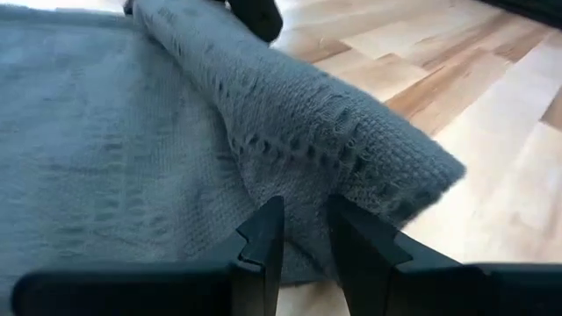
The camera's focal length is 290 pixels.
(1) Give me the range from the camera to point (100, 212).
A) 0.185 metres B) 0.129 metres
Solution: B)
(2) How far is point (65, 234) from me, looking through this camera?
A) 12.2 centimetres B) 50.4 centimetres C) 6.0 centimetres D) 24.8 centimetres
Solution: A)
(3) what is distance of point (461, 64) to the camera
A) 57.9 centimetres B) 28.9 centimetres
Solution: B)
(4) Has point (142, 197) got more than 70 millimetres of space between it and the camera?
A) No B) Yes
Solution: B)
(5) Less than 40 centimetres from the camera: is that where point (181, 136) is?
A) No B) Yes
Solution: B)
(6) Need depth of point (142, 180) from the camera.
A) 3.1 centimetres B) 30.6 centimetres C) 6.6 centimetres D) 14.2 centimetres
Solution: D)
